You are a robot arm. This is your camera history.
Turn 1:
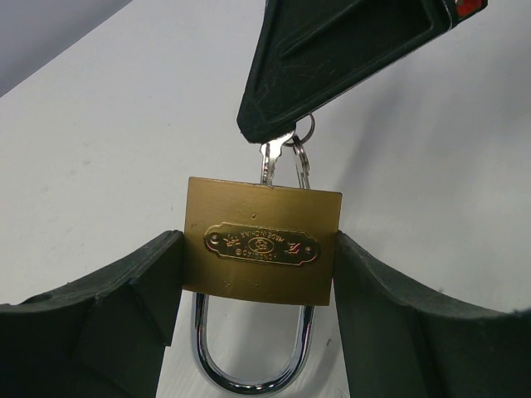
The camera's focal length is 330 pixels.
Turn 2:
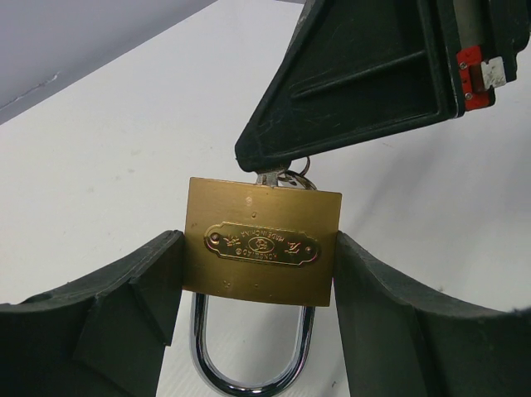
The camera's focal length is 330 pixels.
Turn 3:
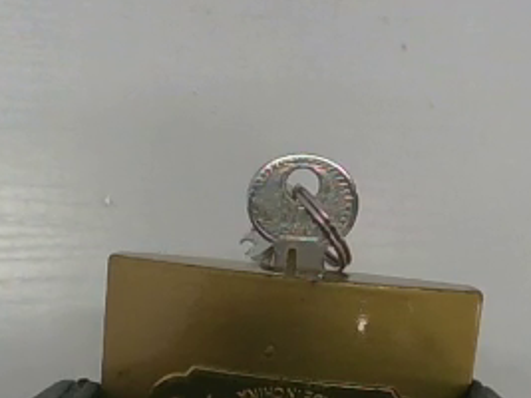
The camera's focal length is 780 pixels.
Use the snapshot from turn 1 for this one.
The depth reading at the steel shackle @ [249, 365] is 18.9 centimeters.
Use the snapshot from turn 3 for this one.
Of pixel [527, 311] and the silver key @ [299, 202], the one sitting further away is pixel [527, 311].
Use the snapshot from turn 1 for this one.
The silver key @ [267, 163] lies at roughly 14.7 centimeters from the camera.
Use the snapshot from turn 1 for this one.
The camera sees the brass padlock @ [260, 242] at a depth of 13.6 centimeters.
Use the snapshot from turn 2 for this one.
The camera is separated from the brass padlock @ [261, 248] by 13.5 centimeters.
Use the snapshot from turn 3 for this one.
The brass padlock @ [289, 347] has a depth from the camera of 13.4 centimeters.
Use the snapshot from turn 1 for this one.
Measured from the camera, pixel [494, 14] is 34.3 centimeters away.
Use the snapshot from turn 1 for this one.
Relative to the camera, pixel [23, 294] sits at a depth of 25.1 centimeters.
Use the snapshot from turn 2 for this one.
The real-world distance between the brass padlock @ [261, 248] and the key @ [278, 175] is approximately 3.3 centimeters.
